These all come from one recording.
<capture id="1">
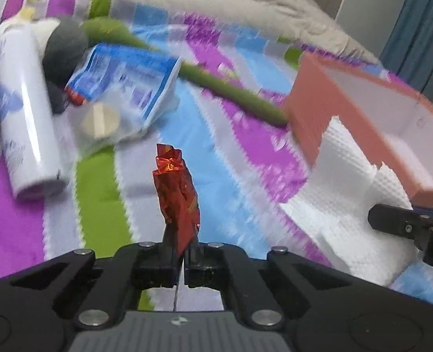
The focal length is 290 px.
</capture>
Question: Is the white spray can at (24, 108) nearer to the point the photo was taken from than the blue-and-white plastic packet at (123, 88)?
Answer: yes

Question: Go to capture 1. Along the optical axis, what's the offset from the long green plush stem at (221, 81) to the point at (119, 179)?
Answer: -17.5 centimeters

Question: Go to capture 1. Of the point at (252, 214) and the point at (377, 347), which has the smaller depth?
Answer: the point at (377, 347)

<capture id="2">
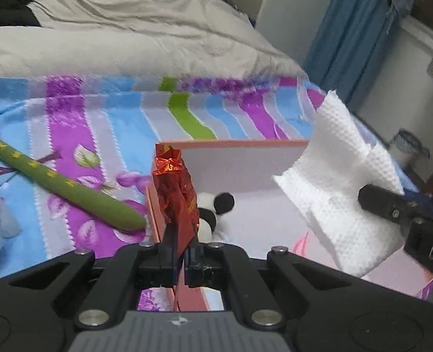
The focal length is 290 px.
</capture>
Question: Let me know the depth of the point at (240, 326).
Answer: 5.8 centimeters

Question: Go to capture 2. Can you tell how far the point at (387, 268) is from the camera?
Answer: 41.0 centimeters

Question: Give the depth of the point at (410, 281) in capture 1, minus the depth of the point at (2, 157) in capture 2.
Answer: -8.2 centimeters

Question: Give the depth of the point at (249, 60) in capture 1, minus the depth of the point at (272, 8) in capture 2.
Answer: -113.0 centimeters

